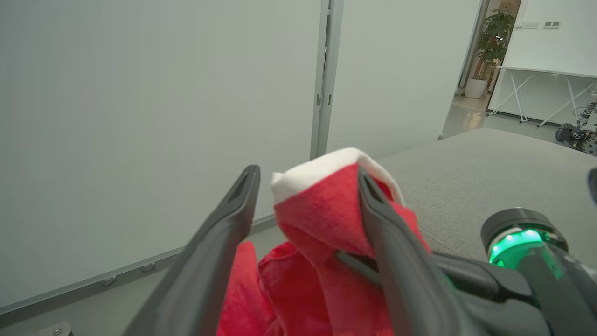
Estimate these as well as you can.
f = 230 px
### Distance from the surface at 381,228 to the surface at 524,317? [centimetres] Use a full sentence.
The distance from the surface at 524,317 to the surface at 381,228 is 6.6 cm.

### Now find how far the surface at 508,270 is from the surface at 440,19. [centimetres] Use a full sentence.
Between the surface at 440,19 and the surface at 508,270, the distance is 123.4 cm.

### Which of the surface at 445,22 and the surface at 524,317 is at the greater distance from the camera? Use a full sentence.
Of the surface at 445,22 and the surface at 524,317, the more distant from the viewpoint is the surface at 445,22.

### Compute the depth of the surface at 508,270 in camera coordinates. [centimetres] Use a full sentence.
From the viewpoint of this photo, the surface at 508,270 is 9.9 cm away.

### From the viewpoint of this shot, is the surface at 381,228 under 5 cm away? True or false?
false

### the depth at the surface at 440,19? [centimetres] Use a full sentence.
From the lens, the surface at 440,19 is about 98.1 cm away.

### Distance from the surface at 149,236 to the surface at 445,22? [centimetres] Use a full sentence.
Between the surface at 445,22 and the surface at 149,236, the distance is 142.5 cm.

### Tell me the distance between the camera and the surface at 149,236. [centimetres] Use a full sentence.
Seen from the camera, the surface at 149,236 lies at a depth of 59.9 cm.

